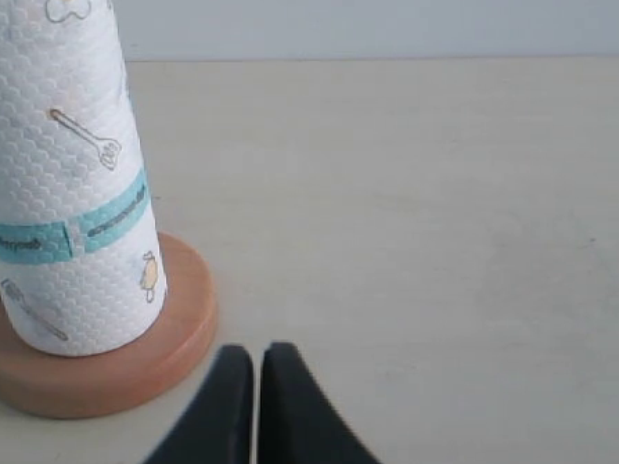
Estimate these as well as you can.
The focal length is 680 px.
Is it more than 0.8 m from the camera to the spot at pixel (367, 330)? no
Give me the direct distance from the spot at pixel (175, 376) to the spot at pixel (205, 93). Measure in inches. Just about 13.4 in.
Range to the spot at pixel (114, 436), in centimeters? The depth is 31.7 cm.
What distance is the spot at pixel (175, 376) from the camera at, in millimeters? 330 mm or so.
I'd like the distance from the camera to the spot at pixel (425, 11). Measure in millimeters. About 633 mm from the camera.
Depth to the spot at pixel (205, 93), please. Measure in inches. Roughly 23.9 in.
